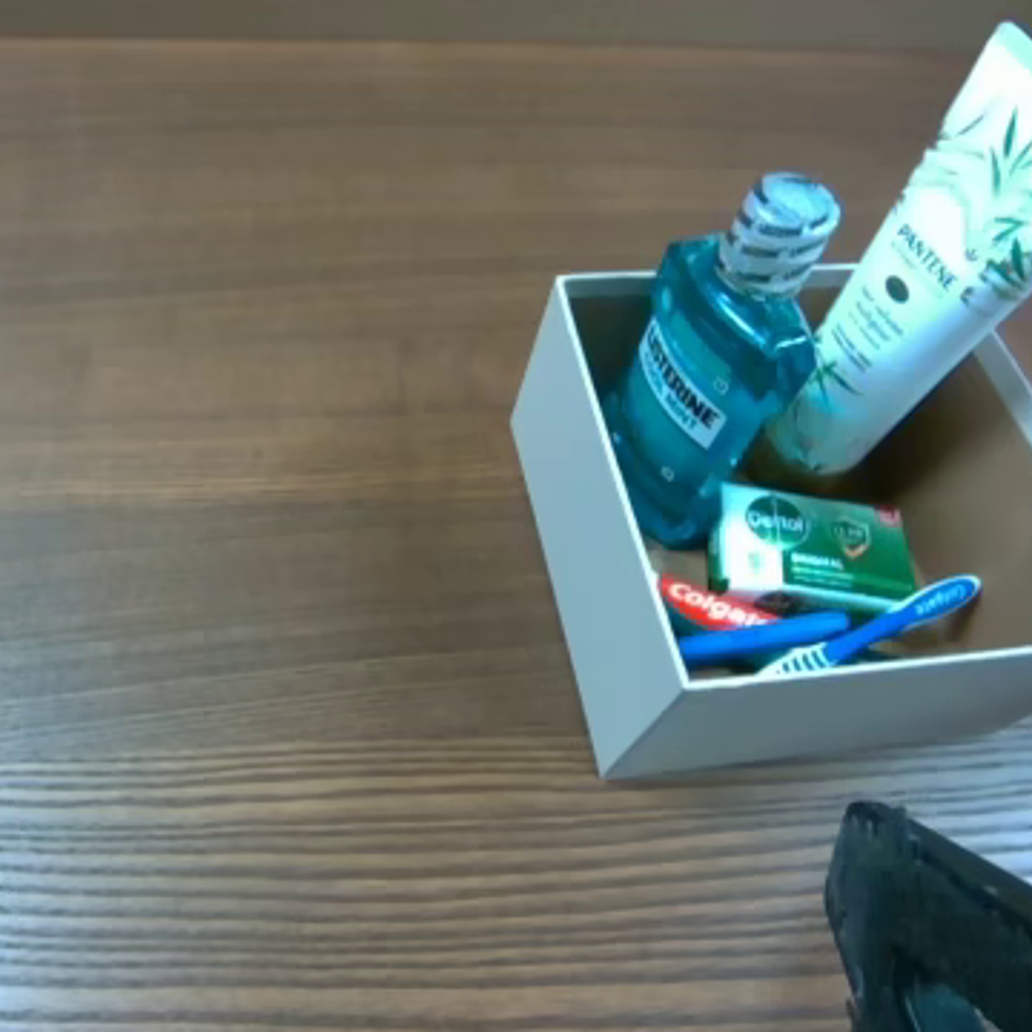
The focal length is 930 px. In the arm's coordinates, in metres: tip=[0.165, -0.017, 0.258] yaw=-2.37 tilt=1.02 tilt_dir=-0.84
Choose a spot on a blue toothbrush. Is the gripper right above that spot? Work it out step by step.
Blue toothbrush: at (950, 591)
Spot straight below the gripper: (330, 1026)
Gap right in the picture ~ 0.257 m
Gap up in the picture ~ 0.163 m
Picture right, in the arm's axes = (cos(yaw), sin(yaw)) = (cos(-2.37), sin(-2.37)) = (-0.717, -0.697)
Picture up, in the arm's axes = (-sin(yaw), cos(yaw)) = (0.697, -0.717)
Move = gap right * picture right + gap up * picture up = 0.257 * (-0.717, -0.697) + 0.163 * (0.697, -0.717) = (-0.071, -0.296) m
Goal = tip + move = (0.165, -0.017) + (-0.071, -0.296) = (0.094, -0.313) m
Length of the move = sqrt((-0.071)**2 + (-0.296)**2) = 0.304 m
Lined up (within 0.02 m)? 0.304 >= 0.02, so no
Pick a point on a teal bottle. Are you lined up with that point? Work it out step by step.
Teal bottle: at (720, 368)
Spot straight below the gripper: (330, 1026)
Gap right in the picture ~ 0.136 m
Gap up in the picture ~ 0.213 m
Picture right, in the arm's axes = (cos(yaw), sin(yaw)) = (cos(-2.37), sin(-2.37)) = (-0.717, -0.697)
Picture up, in the arm's axes = (-sin(yaw), cos(yaw)) = (0.697, -0.717)
Move = gap right * picture right + gap up * picture up = 0.136 * (-0.717, -0.697) + 0.213 * (0.697, -0.717) = (0.051, -0.248) m
Goal = tip + move = (0.165, -0.017) + (0.051, -0.248) = (0.216, -0.265) m
Length of the move = sqrt(0.051**2 + (-0.248)**2) = 0.253 m
Lined up (within 0.02 m)? 0.253 >= 0.02, so no
